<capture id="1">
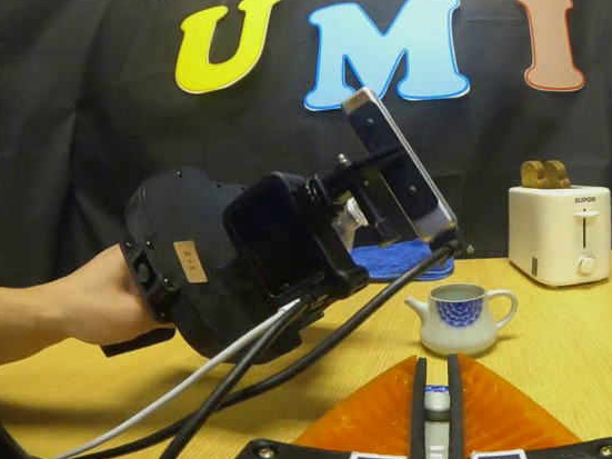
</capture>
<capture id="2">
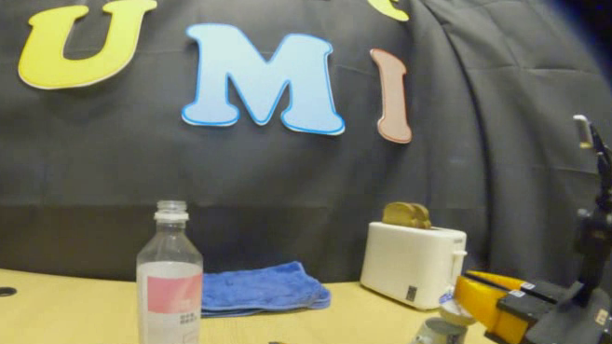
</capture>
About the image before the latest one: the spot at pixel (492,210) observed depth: 63.6cm
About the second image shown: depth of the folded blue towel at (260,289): 51.3cm
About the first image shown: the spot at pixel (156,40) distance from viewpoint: 87.1cm
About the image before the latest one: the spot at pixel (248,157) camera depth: 79.3cm
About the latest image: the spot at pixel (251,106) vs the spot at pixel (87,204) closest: The spot at pixel (87,204)
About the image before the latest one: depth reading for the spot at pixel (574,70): 52.2cm
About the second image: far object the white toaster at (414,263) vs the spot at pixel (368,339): The white toaster at (414,263)
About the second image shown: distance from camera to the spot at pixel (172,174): 57.8cm
